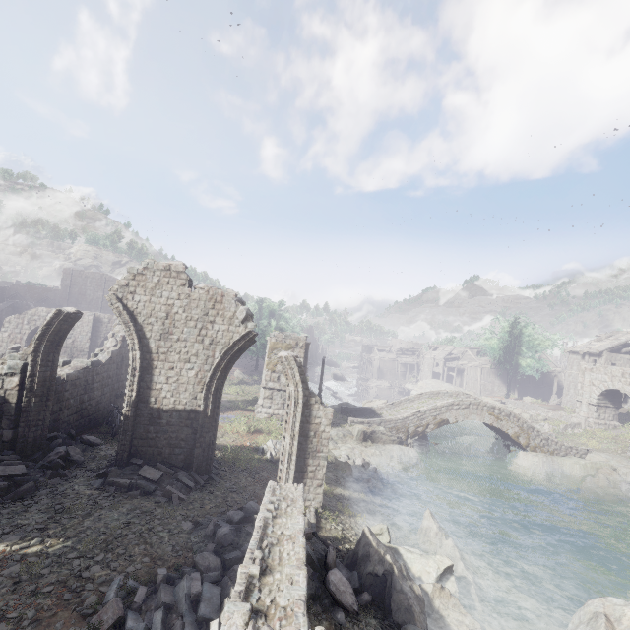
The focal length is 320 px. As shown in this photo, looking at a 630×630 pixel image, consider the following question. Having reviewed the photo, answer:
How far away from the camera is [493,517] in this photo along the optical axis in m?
17.3

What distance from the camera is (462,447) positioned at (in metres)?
28.7

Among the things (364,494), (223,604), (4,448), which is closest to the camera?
(223,604)

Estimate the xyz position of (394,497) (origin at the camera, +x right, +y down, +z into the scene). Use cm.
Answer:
(420, 967, 1669)

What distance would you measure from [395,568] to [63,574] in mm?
7770

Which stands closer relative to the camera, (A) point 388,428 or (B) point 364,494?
(B) point 364,494

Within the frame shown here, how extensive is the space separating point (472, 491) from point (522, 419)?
892 centimetres

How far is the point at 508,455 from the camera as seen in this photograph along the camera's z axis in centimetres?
2562

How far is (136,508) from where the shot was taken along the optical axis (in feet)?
29.8

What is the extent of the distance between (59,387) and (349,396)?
4456 cm

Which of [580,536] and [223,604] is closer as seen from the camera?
[223,604]

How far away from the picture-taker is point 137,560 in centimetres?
716

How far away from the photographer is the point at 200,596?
19.2 feet

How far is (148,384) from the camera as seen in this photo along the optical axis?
37.4 feet

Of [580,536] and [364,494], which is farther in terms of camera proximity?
[580,536]

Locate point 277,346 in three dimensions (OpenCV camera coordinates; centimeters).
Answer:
(-268, 226, 2228)

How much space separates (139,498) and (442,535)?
1142 cm

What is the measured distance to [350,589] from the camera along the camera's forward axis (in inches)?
307

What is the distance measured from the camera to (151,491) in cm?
991

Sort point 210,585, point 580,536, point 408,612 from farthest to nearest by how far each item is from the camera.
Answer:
point 580,536 → point 408,612 → point 210,585

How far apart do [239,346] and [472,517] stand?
1583 centimetres

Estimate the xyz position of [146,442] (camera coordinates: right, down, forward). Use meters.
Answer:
(-6.08, 4.59, 11.34)

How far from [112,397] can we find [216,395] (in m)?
10.3
